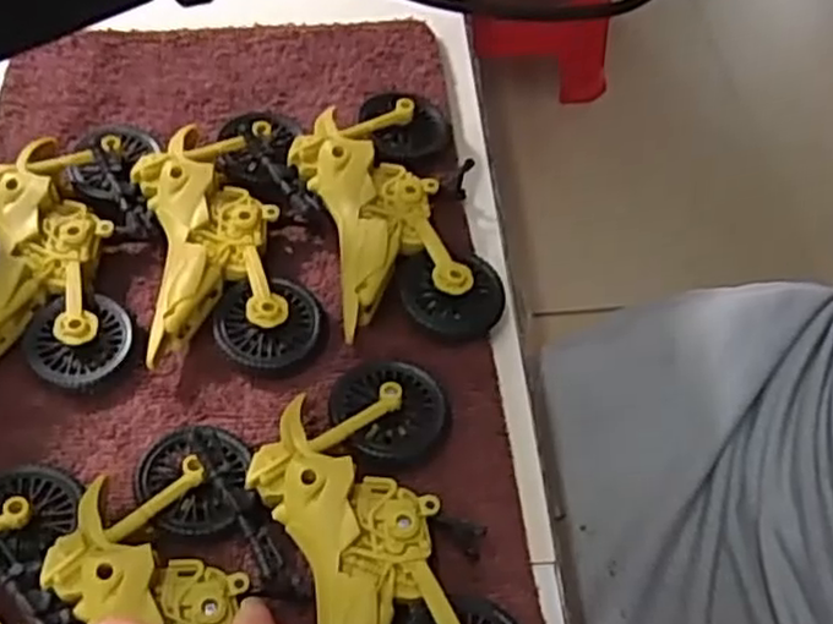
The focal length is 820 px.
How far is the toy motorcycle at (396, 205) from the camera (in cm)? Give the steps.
Edge pixels: (398, 98), (474, 338)
Physical size ≈ 9.4 cm
Size in pixels = √((474 − 398)² + (338 − 98)²) = 252 px
Depth = focal length × physical size / size in pixels = 820 × 9.4 / 252 = 30.6 cm
